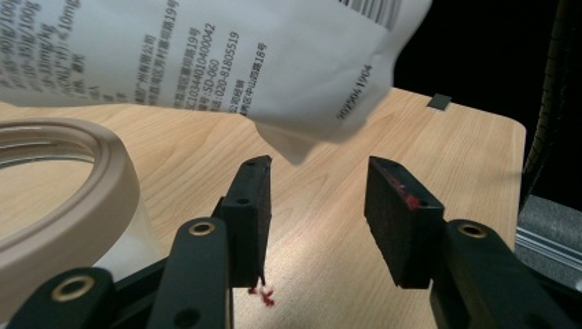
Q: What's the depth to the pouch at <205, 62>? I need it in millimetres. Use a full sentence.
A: Relative to the camera, the pouch at <205, 62> sits at a depth of 79 millimeters.
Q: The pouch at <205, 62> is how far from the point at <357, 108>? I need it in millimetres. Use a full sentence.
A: distance from the point at <357, 108> to the pouch at <205, 62> is roughly 49 millimeters
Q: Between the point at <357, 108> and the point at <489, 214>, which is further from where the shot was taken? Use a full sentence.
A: Between the point at <489, 214> and the point at <357, 108>, the one lying at greater depth is the point at <489, 214>.
